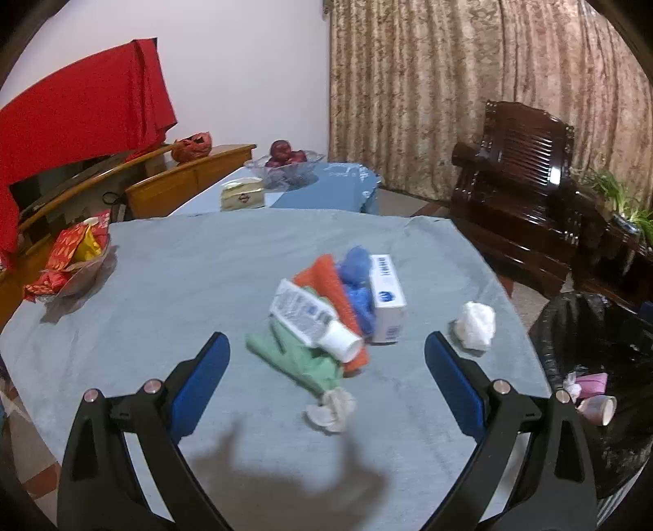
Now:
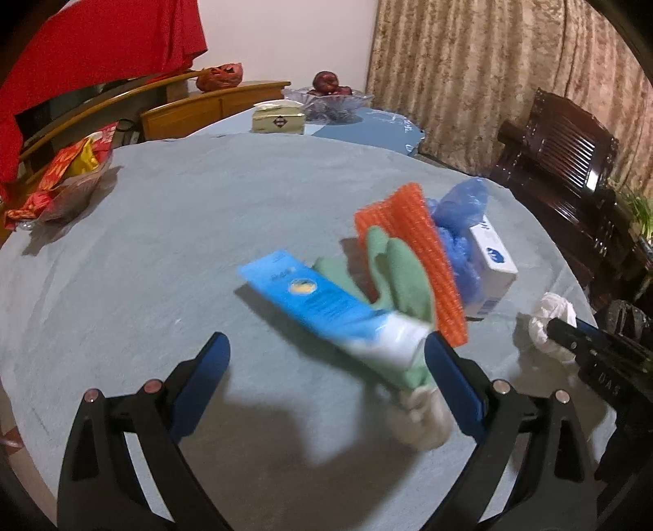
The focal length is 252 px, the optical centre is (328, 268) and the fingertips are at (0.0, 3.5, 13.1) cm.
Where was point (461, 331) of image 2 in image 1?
[361, 357]
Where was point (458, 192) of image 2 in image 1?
[348, 258]
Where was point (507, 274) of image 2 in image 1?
[393, 308]
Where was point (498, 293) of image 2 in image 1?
[396, 322]
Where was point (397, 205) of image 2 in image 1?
[315, 272]
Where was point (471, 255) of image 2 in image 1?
[370, 299]
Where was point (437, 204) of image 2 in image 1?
[341, 267]
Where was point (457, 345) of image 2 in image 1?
[358, 366]
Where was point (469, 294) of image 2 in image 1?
[369, 328]
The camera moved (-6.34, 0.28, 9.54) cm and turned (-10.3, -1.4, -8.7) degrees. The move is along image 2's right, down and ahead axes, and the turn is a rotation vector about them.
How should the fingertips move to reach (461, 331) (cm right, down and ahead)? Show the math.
In image 1: (361, 357)
Lens distortion: too large to triangulate
Estimated depth ~ 14.5 cm
Right of the camera ~ 8.8 cm
Down from the camera ~ 4.2 cm
Offset = (right, down, depth) - fingertips = (8.8, 4.2, 14.5) - (0.0, 3.5, 13.1) = (8.8, 0.7, 1.4) cm
Would closing now pinch that exact spot? no
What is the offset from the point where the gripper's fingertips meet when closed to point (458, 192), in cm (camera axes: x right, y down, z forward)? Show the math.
In image 1: (348, 258)
Lens distortion: too large to triangulate
Estimated depth ~ 16.2 cm
Right of the camera ~ 9.6 cm
Down from the camera ~ -5.6 cm
Offset = (right, down, depth) - fingertips = (9.6, -5.6, 16.2) - (0.0, 3.5, 13.1) = (9.6, -9.1, 3.1) cm
Would closing now pinch that exact spot? no
